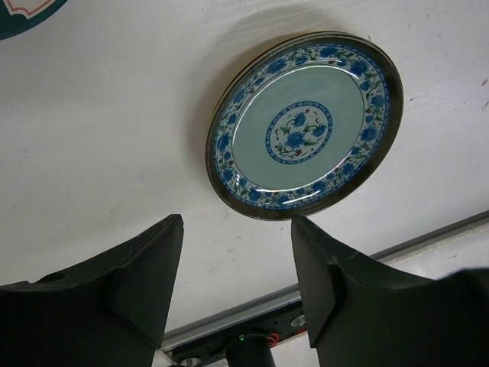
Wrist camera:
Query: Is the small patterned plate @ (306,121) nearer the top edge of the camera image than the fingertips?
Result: yes
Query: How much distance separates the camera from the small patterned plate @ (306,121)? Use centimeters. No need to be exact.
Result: ~22 cm
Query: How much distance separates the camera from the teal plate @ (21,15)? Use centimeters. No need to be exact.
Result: ~13 cm
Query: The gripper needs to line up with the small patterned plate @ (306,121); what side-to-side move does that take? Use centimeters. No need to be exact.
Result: 5 cm right
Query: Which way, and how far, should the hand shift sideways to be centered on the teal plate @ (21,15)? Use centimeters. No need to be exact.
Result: 10 cm left
